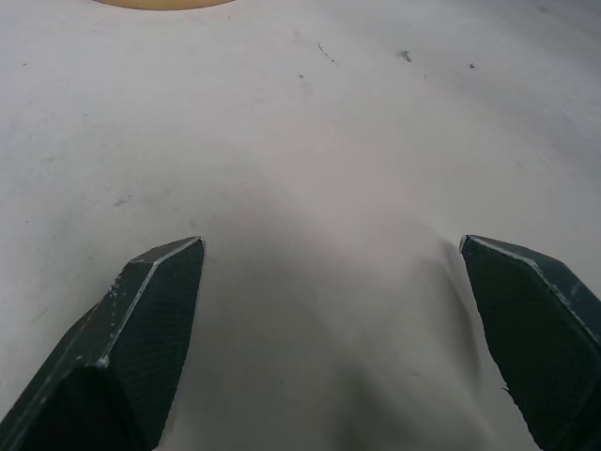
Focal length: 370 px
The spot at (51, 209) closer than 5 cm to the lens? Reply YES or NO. NO
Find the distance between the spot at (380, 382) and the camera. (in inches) roughly 3.6 in
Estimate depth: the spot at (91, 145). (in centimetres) roughly 12.4 cm
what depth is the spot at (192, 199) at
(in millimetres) roughly 116 mm
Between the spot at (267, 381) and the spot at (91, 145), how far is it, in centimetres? roughly 9.7 cm
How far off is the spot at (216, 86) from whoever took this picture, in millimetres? roughly 148 mm
